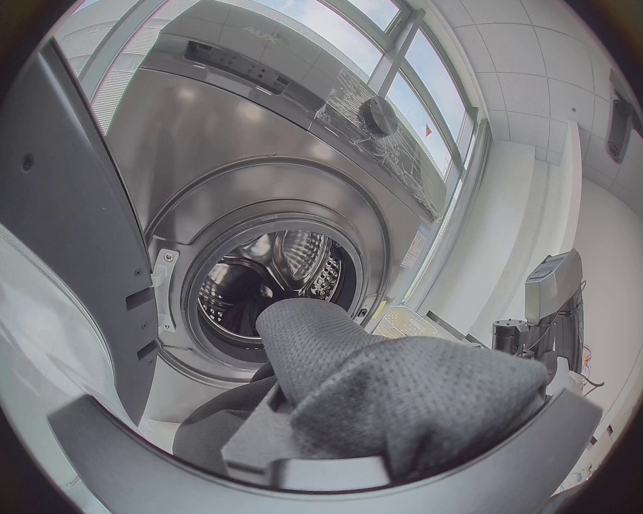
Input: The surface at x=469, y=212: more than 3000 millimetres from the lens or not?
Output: No
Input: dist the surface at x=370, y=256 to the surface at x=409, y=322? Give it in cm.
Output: Roughly 85.2 centimetres
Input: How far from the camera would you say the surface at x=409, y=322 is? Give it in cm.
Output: Roughly 94.3 centimetres
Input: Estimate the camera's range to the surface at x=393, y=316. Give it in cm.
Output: Roughly 94.1 centimetres
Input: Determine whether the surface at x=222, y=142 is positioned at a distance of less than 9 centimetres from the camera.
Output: No
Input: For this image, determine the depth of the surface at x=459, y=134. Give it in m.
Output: Roughly 1.463 metres
